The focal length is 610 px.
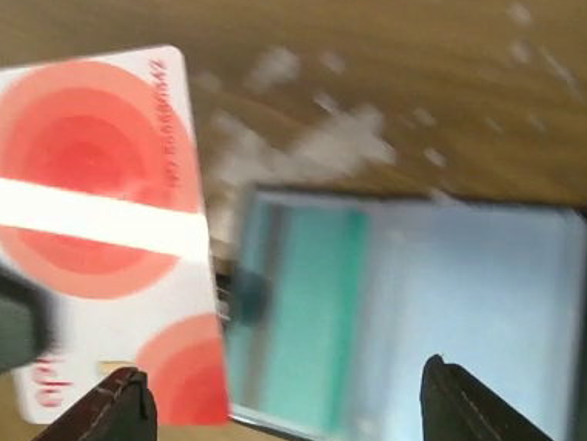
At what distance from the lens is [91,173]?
0.131m

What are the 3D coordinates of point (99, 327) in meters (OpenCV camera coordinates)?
(-0.044, 0.024, 0.138)

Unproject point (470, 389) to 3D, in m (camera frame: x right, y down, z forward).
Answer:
(0.024, 0.023, 0.082)

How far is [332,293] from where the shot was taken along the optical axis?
0.786 feet

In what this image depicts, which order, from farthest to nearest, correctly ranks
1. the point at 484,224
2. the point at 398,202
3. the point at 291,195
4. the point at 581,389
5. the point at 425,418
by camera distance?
the point at 291,195 > the point at 398,202 > the point at 484,224 > the point at 581,389 > the point at 425,418

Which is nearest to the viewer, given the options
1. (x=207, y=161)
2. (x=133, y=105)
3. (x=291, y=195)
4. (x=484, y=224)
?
(x=133, y=105)

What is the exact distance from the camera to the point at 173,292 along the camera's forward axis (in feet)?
0.434

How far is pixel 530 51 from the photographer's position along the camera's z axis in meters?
0.225

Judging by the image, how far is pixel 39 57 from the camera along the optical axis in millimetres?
391

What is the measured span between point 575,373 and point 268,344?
115 millimetres

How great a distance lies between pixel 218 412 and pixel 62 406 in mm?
39

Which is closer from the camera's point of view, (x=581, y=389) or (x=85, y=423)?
(x=85, y=423)

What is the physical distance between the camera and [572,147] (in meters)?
0.212

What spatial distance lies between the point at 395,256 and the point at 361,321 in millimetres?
28

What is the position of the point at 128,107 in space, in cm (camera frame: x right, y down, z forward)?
(-3.5, -2.4, 12.6)

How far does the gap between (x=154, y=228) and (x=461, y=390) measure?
0.075 meters

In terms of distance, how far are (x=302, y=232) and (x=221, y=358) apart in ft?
0.405

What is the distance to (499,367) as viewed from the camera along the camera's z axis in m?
0.202

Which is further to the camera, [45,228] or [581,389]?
[581,389]

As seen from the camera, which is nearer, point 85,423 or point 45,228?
point 85,423

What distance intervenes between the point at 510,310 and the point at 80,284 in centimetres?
13.9

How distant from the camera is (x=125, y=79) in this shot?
12.5 cm

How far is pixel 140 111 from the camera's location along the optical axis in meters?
0.126
